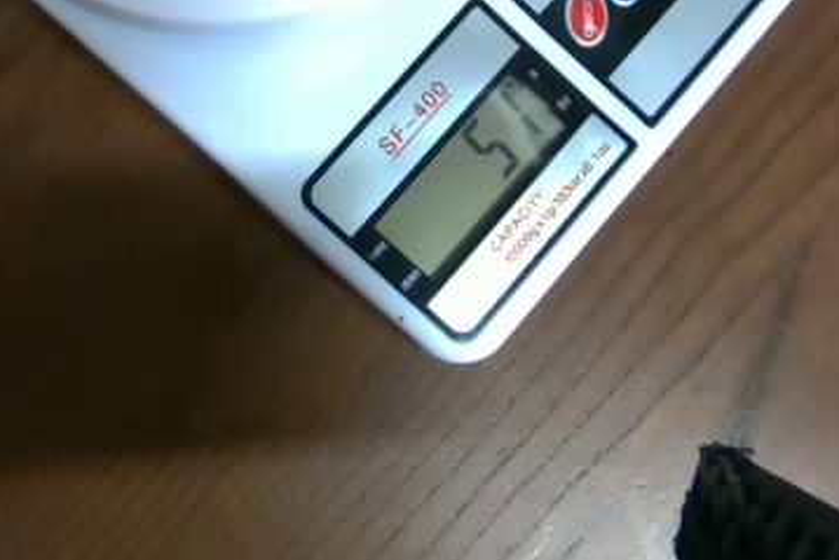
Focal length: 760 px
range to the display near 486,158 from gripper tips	0.11 m.
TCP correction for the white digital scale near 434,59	0.02 m right; 0.03 m up.
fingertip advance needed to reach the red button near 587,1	0.12 m.
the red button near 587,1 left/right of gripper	Right.
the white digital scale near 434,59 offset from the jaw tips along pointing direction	0.11 m.
